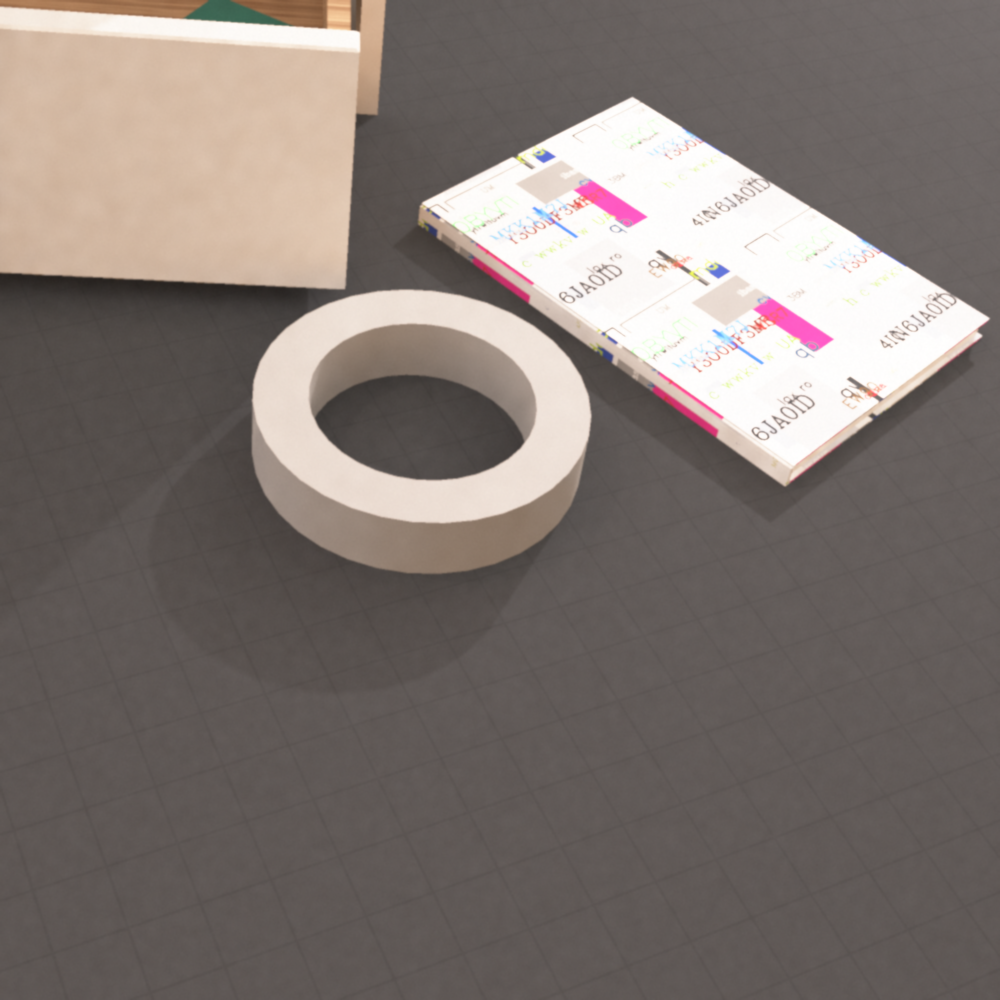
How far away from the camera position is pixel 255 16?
659 mm

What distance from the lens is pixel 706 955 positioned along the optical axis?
452 mm

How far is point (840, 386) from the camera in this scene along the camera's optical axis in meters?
0.607

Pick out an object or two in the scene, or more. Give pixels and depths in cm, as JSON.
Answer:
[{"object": "book", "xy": [706, 284], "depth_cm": 63.9}]

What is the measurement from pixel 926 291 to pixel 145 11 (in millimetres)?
351

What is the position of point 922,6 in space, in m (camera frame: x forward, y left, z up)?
(0.828, -0.209, 0.244)

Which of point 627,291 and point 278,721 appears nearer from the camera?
point 278,721

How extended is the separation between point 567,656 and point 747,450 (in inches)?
4.54

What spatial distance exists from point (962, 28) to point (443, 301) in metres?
0.370

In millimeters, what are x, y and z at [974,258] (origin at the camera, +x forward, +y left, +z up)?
(687, -195, 99)

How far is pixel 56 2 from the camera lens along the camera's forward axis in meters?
0.718

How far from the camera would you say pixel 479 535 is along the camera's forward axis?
20.76 inches

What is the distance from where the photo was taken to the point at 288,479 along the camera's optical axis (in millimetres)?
530

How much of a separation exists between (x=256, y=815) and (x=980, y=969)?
0.204m

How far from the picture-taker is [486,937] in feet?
1.471

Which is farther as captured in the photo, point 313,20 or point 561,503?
point 313,20

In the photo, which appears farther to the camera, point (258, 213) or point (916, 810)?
point (258, 213)

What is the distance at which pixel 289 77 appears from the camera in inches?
21.45
